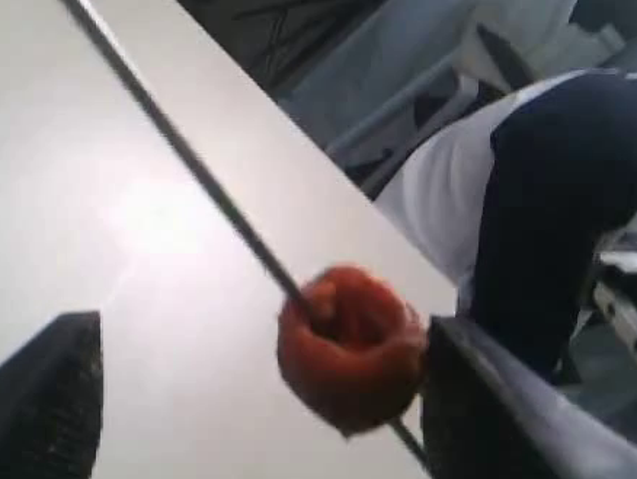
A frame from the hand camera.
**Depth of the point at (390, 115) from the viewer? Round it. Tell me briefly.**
Approximately 77 inches.

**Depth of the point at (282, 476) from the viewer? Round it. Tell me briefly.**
Approximately 19 inches.

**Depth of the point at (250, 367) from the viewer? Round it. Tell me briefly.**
Approximately 20 inches.

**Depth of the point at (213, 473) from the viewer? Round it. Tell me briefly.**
Approximately 18 inches.

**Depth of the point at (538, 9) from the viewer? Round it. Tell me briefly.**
Approximately 82 inches.

